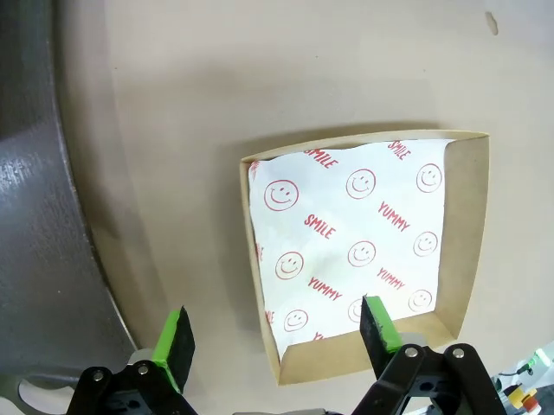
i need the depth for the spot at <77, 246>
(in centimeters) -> 16.1 centimeters
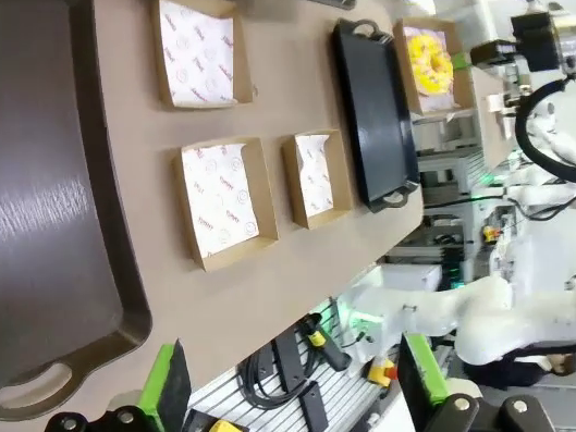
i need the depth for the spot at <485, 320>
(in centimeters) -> 77.1 centimeters
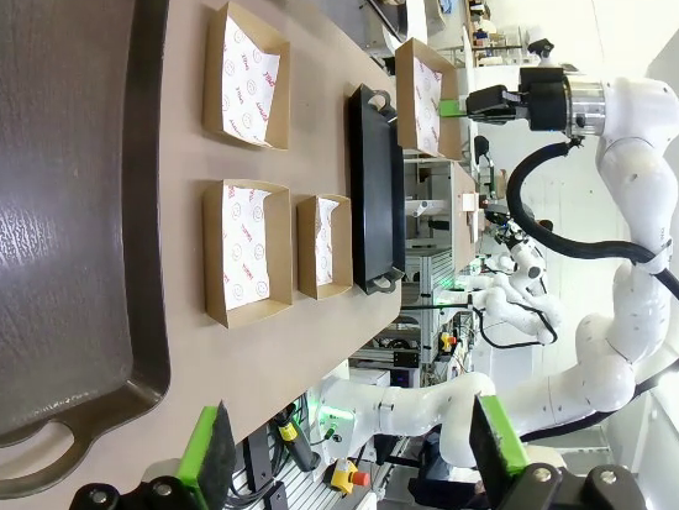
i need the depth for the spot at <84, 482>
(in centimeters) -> 27.2 centimeters
